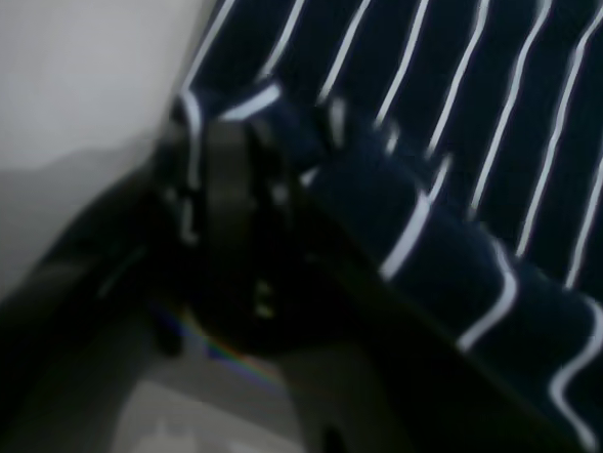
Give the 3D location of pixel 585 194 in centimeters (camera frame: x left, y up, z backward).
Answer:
(-11.6, 1.4, -25.2)

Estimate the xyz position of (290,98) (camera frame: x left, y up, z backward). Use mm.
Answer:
(5, 49, -210)

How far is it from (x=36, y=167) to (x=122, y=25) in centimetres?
6.7

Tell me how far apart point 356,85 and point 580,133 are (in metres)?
0.10

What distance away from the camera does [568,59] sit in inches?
10.16

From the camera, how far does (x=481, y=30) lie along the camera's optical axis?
0.795 feet

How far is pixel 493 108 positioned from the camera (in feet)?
0.79

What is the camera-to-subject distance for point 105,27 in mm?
207

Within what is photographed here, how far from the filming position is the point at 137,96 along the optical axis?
0.21m

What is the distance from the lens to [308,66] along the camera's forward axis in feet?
0.71

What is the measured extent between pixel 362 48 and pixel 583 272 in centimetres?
12.8

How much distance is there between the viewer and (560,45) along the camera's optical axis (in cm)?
25.7

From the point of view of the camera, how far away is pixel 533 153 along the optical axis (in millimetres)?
244

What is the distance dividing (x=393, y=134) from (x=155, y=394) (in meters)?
0.13

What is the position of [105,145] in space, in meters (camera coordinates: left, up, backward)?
(0.075, 0.031, -0.202)

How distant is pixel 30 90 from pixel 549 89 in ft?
0.70

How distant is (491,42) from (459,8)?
0.02 meters

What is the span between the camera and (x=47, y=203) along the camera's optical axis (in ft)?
0.64
